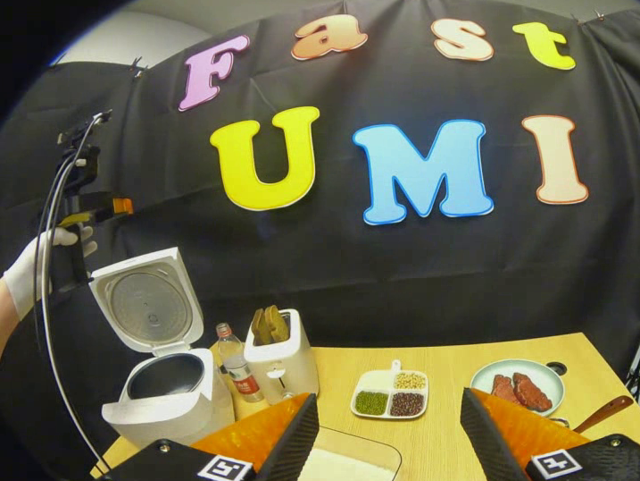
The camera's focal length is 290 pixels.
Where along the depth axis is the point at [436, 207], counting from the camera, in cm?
69.2 centimeters
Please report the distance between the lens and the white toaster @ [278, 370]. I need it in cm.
49.4 centimeters
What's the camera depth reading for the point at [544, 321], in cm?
61.7 centimeters
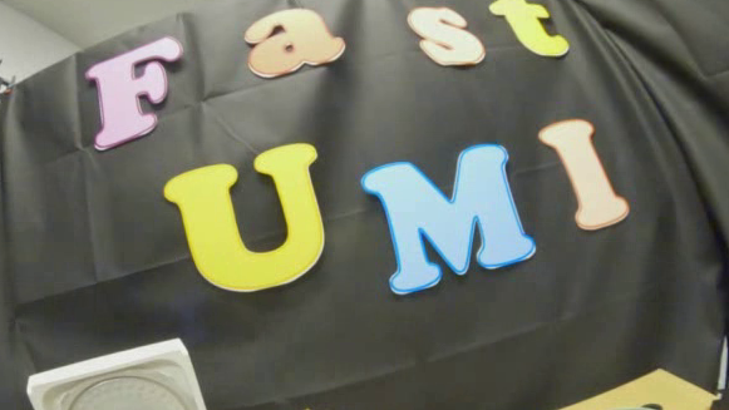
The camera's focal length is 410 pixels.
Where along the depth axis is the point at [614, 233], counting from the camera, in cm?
90.6 centimeters
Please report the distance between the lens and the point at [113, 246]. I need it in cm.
82.5 centimeters
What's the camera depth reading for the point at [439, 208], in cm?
90.0 centimeters
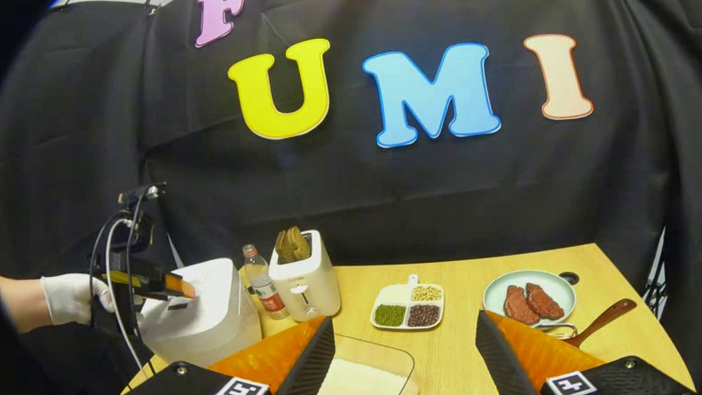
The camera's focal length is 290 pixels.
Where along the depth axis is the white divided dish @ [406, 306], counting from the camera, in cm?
57.6 centimeters
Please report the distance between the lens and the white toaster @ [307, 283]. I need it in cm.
56.0 centimeters
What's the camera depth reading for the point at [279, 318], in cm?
61.9 centimeters
